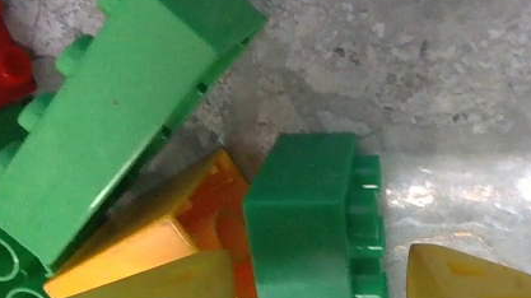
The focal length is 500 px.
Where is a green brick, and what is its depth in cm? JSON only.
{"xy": [308, 237], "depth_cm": 9.2}
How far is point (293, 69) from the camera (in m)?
0.116
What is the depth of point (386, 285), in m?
0.103
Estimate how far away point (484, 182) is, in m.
0.117
